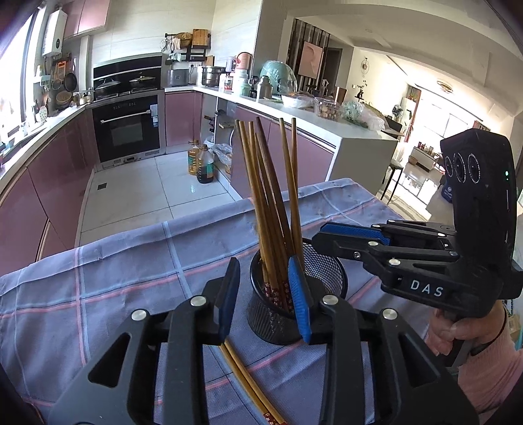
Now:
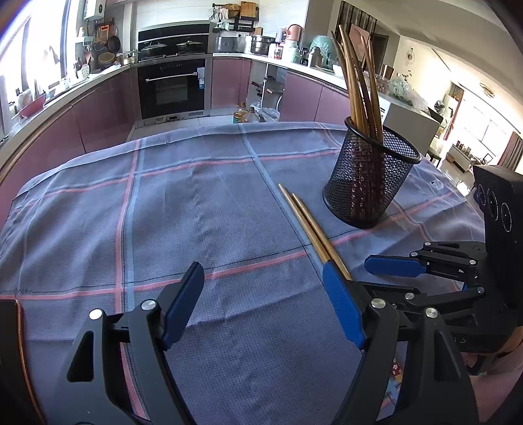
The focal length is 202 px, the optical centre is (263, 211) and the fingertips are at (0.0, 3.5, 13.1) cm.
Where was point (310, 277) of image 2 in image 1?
[233, 400]
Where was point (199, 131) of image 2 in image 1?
[126, 241]
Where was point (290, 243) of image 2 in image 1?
[213, 374]
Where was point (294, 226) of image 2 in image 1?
[217, 357]
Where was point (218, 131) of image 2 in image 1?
[144, 240]
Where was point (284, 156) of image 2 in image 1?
[209, 264]
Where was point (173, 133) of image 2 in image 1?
[104, 244]
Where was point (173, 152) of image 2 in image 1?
[106, 272]
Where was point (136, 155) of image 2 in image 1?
[77, 274]
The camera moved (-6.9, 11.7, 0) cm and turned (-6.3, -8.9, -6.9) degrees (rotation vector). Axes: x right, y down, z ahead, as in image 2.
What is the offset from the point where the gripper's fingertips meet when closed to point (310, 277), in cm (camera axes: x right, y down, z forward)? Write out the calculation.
Match in image 1: (233, 400)
Lens distortion: too large to triangulate
Estimated depth ≈ 15.8 cm
Right of the camera ≈ 3.9 cm
Down from the camera ≈ 5.5 cm
From the fingertips = (right, down, depth) − fingertips = (3.9, 5.5, 15.8) − (0.0, 3.5, 13.1) = (3.9, 2.0, 2.7) cm
Would closing now pinch that exact spot? no
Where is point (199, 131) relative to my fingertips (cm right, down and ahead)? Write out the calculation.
Match in image 1: (126, 241)
Lens distortion: too large to triangulate
Estimated depth ≈ 28.7 cm
Right of the camera ≈ -9.9 cm
Down from the camera ≈ -12.5 cm
From the fingertips = (right, down, depth) − fingertips = (-9.9, -12.5, 28.7) − (0.0, 3.5, 13.1) = (-9.9, -16.0, 15.6) cm
Would closing now pinch that exact spot? no
